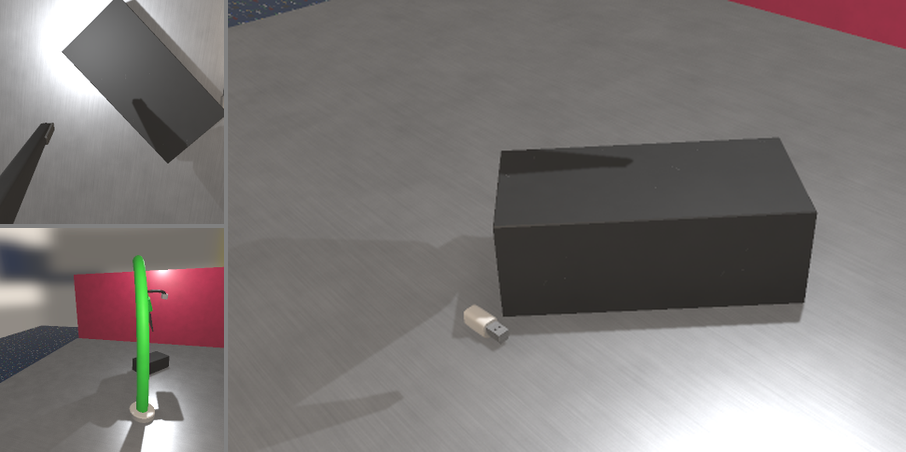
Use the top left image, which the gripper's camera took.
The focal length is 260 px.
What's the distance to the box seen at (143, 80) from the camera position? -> From the lens, the box seen at (143, 80) is about 0.307 m away.
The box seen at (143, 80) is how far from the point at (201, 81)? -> The segment joining the point at (201, 81) and the box seen at (143, 80) has a length of 0.109 m.
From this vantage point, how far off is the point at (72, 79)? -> In this image, the depth of the point at (72, 79) is roughly 0.386 m.
